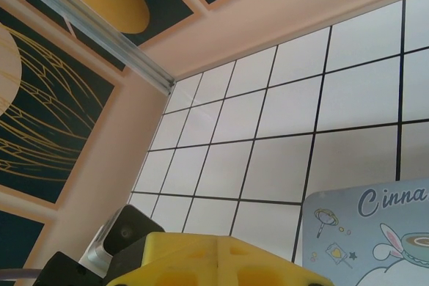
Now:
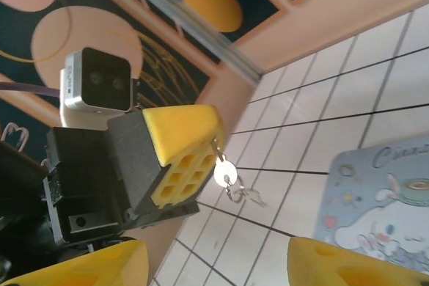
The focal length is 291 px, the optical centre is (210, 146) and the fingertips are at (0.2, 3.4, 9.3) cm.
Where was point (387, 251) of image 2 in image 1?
out of view
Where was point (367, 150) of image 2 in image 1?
[346, 192]
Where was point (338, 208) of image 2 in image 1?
[328, 267]
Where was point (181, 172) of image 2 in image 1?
out of view
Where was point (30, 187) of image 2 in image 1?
out of view
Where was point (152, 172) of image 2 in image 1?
out of view
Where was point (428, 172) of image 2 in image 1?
out of view
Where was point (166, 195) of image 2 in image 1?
out of view
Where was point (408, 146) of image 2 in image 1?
[397, 190]
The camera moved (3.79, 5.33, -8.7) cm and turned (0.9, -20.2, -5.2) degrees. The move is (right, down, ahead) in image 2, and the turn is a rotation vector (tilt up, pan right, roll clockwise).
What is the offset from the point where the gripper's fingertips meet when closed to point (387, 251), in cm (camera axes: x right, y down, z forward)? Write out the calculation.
Same point in image 1: out of view, so can't triangulate
Depth ≈ 21.2 cm
Right of the camera ≈ 13.1 cm
Down from the camera ≈ 7.8 cm
From the fingertips = (right, down, depth) - fingertips = (13.1, 7.8, 21.2) - (0.2, 3.4, 9.3) = (12.9, 4.4, 11.9) cm
Between the fingers? no
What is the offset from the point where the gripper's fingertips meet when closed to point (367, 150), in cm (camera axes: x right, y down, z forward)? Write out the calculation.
Same point in image 1: (346, 192)
Lens distortion: small
Corrected for the turn = (346, 192) rotated by (-0.9, 20.2, 5.2) degrees = (497, 232)
Shift in x = 497 - 367 = 130 px
Pixels from centre = 497 - 210 = 287 px
Depth = (focal length · move right - pixels from centre · move ahead) / shift = (291 · 3.79 - 287 · (-8.7)) / 130 = (1102.89 - (-2496.9)) / 130 = 3599.79 / 130 = 27.7 cm
Right of the camera ≈ 15.1 cm
Down from the camera ≈ 0.4 cm
From the fingertips = (right, down, depth) - fingertips = (15.1, 0.4, 27.7) - (0.2, 3.4, 9.3) = (14.9, -3.0, 18.4) cm
Between the fingers? no
